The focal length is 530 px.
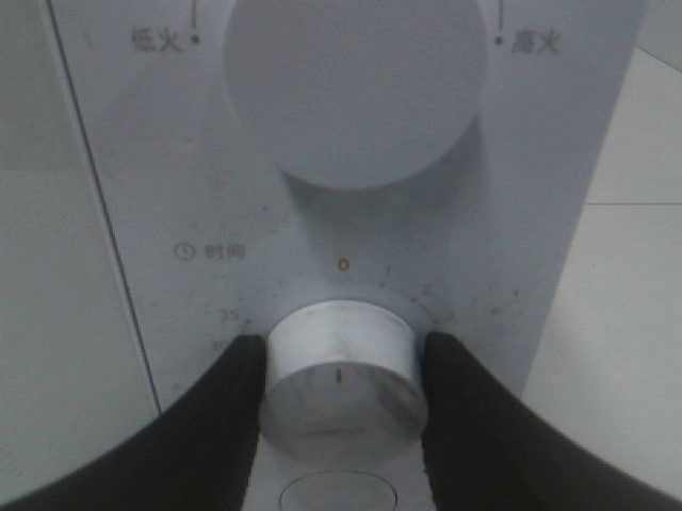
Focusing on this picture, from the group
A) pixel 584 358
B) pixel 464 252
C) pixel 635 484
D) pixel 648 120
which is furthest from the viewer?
pixel 648 120

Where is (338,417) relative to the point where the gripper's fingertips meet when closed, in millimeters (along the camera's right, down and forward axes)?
(-1, 7, -8)

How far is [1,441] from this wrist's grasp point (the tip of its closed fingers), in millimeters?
95

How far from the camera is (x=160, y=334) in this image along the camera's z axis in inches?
4.79

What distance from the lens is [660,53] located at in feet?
2.263

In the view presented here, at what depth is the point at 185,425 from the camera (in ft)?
0.260

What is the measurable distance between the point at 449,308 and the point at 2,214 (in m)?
0.093

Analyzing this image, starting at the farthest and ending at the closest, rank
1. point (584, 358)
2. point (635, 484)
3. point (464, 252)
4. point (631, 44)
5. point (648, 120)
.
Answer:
point (648, 120) > point (584, 358) > point (464, 252) > point (631, 44) > point (635, 484)

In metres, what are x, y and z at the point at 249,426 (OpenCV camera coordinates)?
(-0.017, 0.036, 0.100)

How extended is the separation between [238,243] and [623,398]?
0.746 feet

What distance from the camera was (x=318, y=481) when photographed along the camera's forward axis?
6.11 inches

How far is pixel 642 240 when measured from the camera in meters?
0.367

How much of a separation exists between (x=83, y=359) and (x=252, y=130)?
0.267 ft

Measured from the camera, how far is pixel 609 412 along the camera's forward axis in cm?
24.9

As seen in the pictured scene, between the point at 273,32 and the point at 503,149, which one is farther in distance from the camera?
the point at 503,149

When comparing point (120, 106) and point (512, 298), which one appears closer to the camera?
point (120, 106)

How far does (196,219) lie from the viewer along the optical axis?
0.104 m

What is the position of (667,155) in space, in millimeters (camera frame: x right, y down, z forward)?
(288, -70, 474)

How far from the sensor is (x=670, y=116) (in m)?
0.552

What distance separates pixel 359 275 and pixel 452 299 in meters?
0.022

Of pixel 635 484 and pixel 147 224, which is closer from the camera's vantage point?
pixel 635 484

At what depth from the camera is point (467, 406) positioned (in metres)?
0.086

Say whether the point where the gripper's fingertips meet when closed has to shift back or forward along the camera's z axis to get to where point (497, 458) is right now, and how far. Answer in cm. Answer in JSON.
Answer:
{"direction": "back", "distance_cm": 4.9}

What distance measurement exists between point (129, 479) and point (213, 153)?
0.055 meters

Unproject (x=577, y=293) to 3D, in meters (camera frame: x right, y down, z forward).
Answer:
(0.141, 0.034, 0.320)

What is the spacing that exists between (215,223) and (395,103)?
0.047m

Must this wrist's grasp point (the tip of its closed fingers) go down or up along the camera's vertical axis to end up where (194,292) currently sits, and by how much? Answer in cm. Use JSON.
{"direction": "up", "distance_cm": 1.9}
